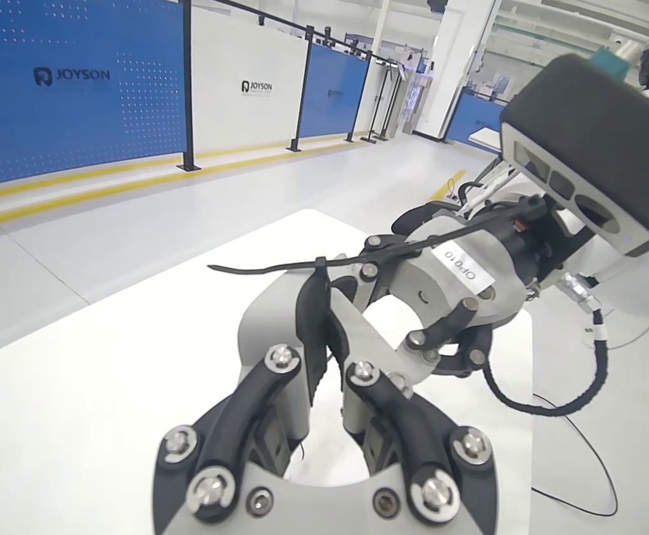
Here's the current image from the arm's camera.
Pixel (312, 105) is at a depth of 3.37 m.
The estimated depth of pixel (336, 122) from the camera is 3.87 m.
Pixel (217, 148) is at a depth of 2.62 m.
Comparing pixel (251, 137) with pixel (12, 191), the nearer to the camera is pixel (12, 191).
Checking pixel (178, 77) against pixel (302, 51), the farther from the camera turns out to be pixel (302, 51).
